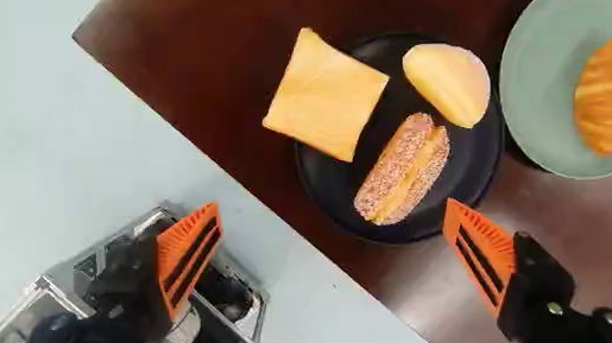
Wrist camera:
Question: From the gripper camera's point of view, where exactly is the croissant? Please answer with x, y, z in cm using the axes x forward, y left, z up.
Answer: [32.5, -32.6, 7.3]

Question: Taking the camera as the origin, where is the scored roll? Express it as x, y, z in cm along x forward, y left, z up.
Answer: [29.9, -8.3, -1.0]

